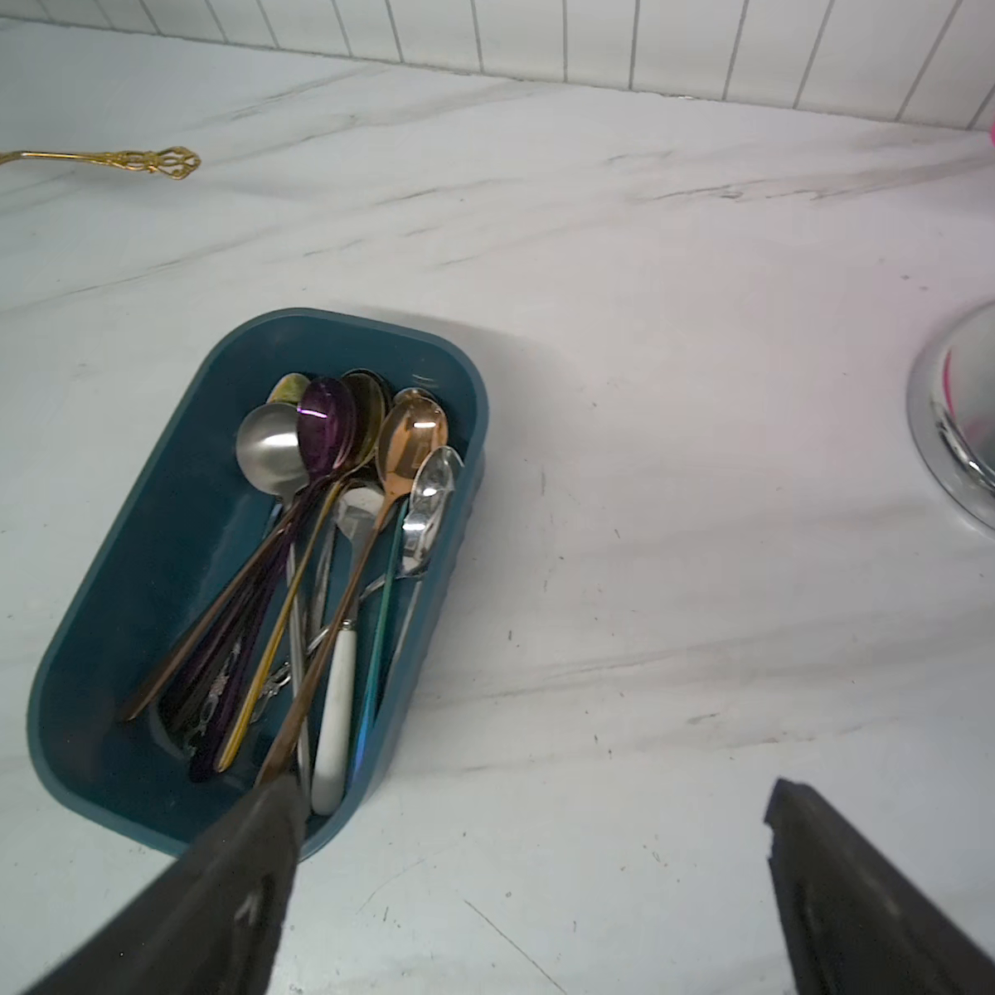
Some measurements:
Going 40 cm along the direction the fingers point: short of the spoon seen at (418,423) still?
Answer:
No
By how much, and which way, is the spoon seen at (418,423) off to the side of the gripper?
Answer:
Around 6.7 cm to the left.
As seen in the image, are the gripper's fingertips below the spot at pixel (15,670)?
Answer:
Yes.
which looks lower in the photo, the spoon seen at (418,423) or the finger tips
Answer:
The finger tips are lower in the photo.
